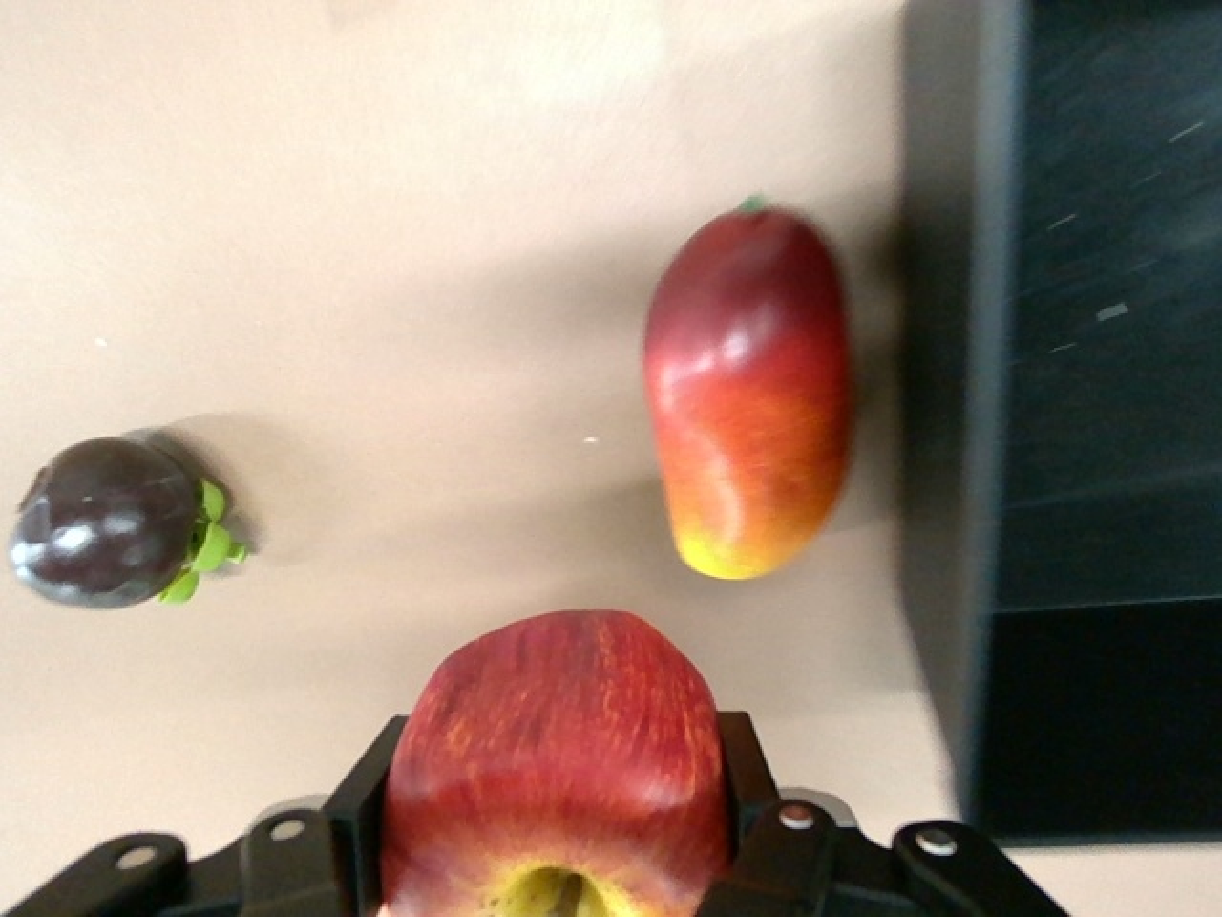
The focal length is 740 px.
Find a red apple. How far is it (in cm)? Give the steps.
Pixel: (554, 681)
Endpoints: (390, 763), (726, 763)
Size in the image = 726 − 390 = 336 px
Physical size ≈ 6.0 cm
Depth = focal length × physical size ÷ size in the image = 740 × 6.0 ÷ 336 = 13.2 cm
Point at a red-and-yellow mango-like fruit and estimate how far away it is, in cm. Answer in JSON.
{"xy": [749, 394], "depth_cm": 20.8}
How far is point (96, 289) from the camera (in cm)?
26.9
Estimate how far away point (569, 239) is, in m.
0.25
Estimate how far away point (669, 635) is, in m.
0.31
